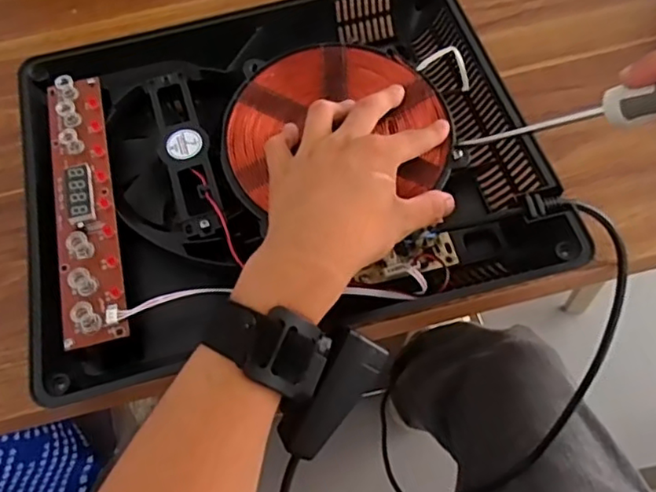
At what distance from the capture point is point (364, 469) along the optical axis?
39.86 inches

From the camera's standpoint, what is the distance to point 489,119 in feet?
1.436

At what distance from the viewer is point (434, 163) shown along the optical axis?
0.406m

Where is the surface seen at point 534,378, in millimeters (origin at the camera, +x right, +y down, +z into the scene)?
(191, 122, 583)

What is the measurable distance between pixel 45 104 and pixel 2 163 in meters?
0.069

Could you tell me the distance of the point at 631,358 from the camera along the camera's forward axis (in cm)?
116.6

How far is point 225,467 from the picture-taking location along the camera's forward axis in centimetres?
26.0

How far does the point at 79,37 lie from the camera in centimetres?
52.5

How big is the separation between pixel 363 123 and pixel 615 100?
0.139 metres

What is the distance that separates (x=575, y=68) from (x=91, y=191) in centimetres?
40.0

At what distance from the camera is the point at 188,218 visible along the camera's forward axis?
39.4 cm

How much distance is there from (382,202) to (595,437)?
37.1 cm

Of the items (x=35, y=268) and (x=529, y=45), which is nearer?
(x=35, y=268)

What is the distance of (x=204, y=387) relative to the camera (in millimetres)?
268

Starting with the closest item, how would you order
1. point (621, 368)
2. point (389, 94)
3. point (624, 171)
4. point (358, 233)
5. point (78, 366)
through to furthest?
point (358, 233) < point (78, 366) < point (389, 94) < point (624, 171) < point (621, 368)

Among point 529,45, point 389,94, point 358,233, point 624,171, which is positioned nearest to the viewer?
point 358,233

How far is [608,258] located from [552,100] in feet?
0.462

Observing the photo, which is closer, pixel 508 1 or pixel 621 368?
pixel 508 1

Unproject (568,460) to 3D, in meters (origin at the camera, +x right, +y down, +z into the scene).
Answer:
(0.204, 0.183, 0.541)

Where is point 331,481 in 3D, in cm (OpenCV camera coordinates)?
(0.3, 38.2, 100.4)

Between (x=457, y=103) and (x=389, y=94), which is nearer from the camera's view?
(x=389, y=94)

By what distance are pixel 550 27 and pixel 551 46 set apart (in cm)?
1.9

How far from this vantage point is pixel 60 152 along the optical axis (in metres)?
0.413
